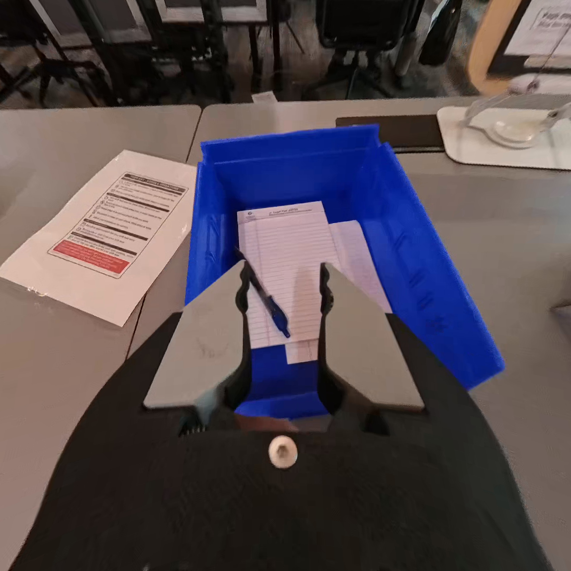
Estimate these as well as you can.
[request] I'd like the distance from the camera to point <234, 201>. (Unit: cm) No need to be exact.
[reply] 35 centimeters.
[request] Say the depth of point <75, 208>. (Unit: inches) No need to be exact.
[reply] 15 inches.
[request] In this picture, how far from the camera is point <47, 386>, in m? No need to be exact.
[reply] 0.26 meters.
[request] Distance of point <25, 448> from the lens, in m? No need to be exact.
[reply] 0.23 meters.
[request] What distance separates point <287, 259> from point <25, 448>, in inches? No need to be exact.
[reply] 13 inches.
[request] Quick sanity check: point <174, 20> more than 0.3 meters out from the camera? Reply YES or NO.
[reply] YES.
